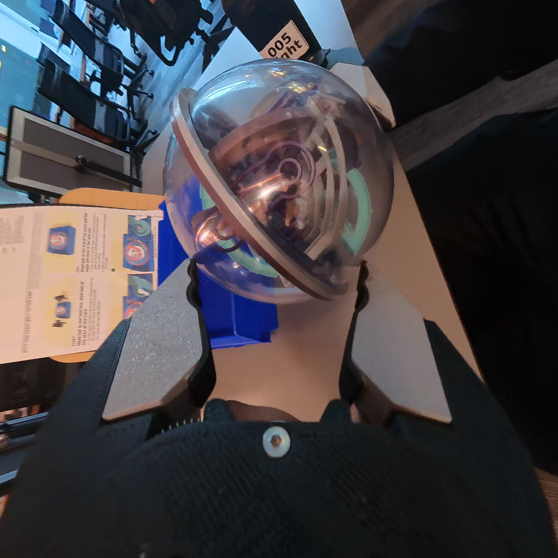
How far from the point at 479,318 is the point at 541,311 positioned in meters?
0.082

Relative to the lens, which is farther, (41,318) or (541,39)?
(41,318)

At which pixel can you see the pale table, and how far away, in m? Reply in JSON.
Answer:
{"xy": [416, 247], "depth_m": 0.265}

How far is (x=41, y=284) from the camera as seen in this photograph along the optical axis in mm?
414

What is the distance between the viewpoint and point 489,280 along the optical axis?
395 millimetres

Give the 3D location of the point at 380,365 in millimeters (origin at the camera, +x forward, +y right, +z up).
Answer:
(70, 30, -26)

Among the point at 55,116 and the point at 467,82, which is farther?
the point at 55,116

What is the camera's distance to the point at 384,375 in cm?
6.7

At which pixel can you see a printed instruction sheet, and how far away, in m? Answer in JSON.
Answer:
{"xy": [75, 271], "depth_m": 0.433}

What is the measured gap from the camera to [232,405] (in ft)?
1.059

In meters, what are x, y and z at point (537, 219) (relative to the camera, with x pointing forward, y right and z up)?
(0.315, 0.347, 0.080)

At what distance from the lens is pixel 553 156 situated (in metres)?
0.307

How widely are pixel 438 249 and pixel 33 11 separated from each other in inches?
304.02

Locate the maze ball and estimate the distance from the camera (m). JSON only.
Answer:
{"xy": [277, 181], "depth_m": 0.101}

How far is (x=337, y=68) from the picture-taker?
0.616 feet

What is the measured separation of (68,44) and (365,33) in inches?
221.00

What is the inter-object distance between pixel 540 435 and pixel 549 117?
1.420ft

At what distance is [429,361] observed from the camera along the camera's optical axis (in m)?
0.072

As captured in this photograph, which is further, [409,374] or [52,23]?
[52,23]

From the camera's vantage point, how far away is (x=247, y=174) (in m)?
0.101

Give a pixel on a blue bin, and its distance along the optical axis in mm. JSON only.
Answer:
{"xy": [241, 317], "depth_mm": 306}
